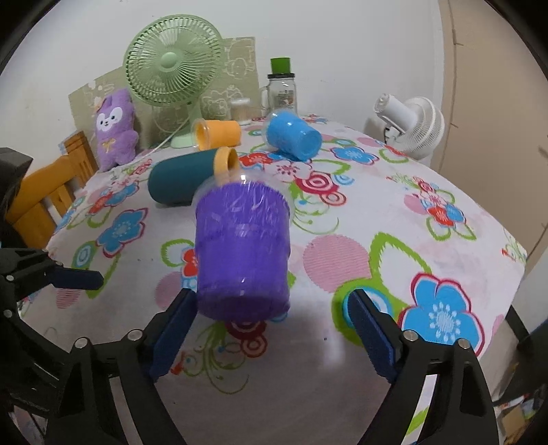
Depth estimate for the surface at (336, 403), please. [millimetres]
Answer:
87 millimetres.
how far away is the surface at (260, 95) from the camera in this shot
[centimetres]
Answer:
56.2 centimetres.
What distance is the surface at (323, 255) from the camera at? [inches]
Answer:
6.7 inches.
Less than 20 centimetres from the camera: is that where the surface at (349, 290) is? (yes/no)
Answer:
Yes.
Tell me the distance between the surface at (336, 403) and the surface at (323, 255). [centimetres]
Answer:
11.4 centimetres.
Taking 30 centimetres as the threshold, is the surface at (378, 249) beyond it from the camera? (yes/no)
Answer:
No.
